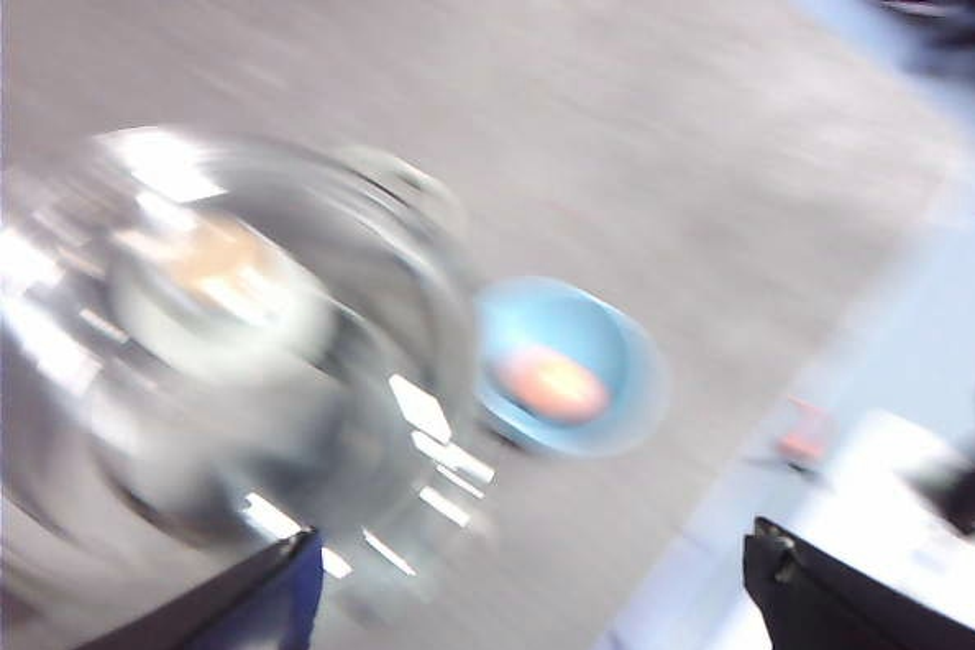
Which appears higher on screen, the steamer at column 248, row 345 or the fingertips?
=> The steamer at column 248, row 345.
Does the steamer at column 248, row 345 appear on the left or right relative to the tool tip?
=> Left.
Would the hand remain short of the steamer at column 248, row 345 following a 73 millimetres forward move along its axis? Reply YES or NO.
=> YES.
